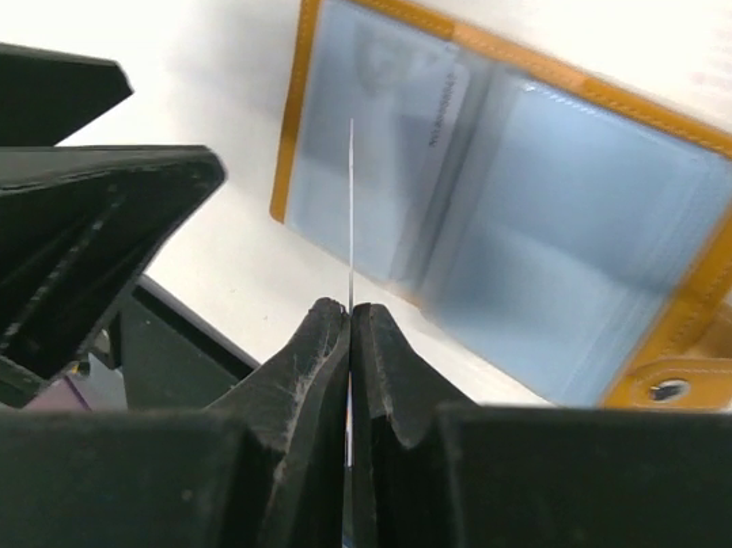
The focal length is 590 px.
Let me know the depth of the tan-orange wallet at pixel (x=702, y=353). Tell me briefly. Approximately 16.5 centimeters.
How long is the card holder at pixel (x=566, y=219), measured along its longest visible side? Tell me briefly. It's about 16.2 centimeters long.
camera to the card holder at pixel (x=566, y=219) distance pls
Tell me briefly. 17.8 centimeters or so.
